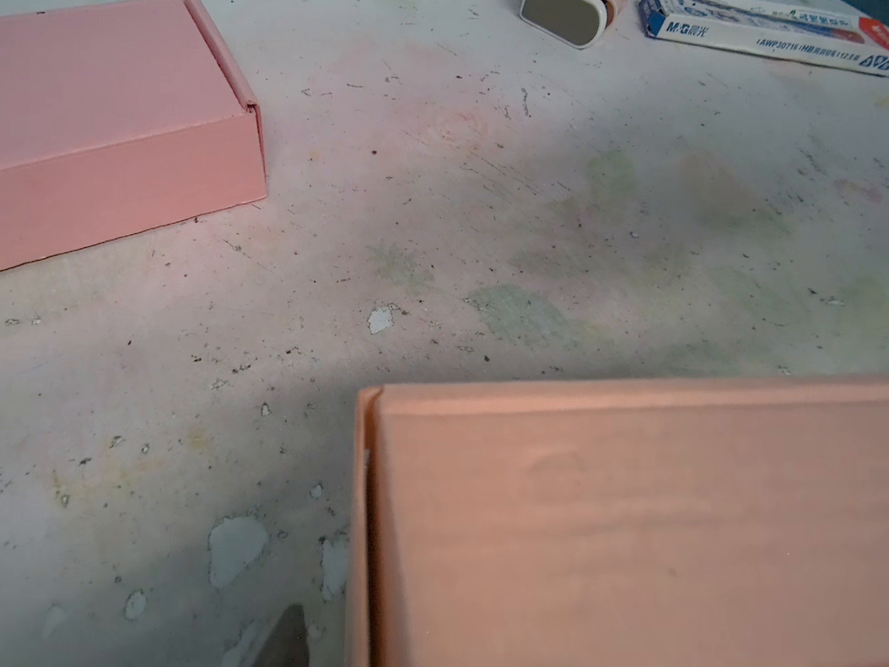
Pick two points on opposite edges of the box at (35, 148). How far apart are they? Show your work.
Actual span ≈ 11.1 cm
Edge pixels: (19, 15), (48, 255)
Span in pixels = √((48 − 19)² + (255 − 15)²) = 242 px
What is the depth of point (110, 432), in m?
0.166
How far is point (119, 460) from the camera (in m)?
0.162
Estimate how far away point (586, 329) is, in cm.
20.7
